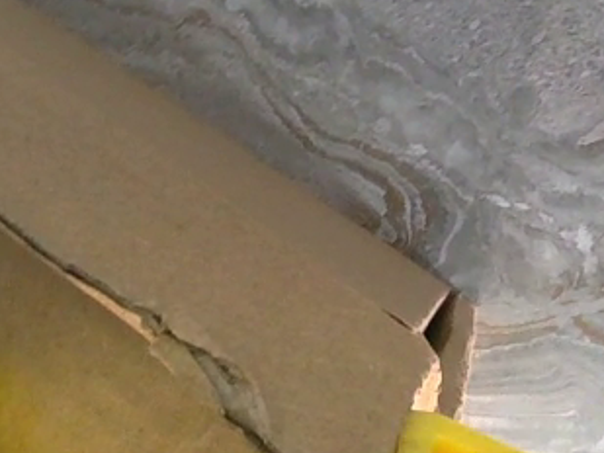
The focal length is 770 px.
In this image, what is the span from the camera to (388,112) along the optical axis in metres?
0.272

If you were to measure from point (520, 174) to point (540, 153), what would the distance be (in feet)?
0.033

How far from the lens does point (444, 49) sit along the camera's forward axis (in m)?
0.266

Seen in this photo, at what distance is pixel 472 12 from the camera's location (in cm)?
26.3

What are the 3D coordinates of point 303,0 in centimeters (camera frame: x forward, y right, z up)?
(27.9, 0.1, 8.4)

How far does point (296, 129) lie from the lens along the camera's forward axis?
28.2 centimetres

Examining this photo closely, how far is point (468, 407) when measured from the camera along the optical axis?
26.8cm

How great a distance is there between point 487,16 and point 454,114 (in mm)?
37

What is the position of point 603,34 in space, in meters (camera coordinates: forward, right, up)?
(0.251, 0.104, 0.066)

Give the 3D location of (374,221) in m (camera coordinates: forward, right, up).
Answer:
(0.275, 0.026, 0.002)

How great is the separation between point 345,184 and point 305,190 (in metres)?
0.015

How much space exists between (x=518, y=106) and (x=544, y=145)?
16 mm

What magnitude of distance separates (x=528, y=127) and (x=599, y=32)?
0.134 feet

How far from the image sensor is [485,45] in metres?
0.262

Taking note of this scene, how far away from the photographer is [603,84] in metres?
0.251

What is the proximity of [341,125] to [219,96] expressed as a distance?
0.048 meters

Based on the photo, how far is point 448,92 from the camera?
0.266m

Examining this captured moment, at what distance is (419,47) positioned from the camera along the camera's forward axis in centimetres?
26.8
